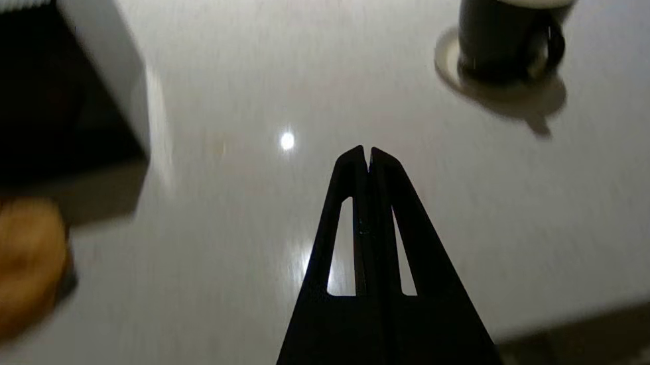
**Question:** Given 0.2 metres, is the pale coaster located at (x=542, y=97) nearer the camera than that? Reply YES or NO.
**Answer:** NO.

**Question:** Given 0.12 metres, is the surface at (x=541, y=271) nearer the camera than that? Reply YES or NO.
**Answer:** NO.

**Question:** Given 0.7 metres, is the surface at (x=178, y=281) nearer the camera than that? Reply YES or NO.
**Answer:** YES.

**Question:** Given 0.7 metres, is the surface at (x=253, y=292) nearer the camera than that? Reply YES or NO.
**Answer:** YES.

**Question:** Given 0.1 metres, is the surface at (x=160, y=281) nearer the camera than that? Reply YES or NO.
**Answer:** NO.

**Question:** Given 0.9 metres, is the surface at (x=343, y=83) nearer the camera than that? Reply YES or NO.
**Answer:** YES.

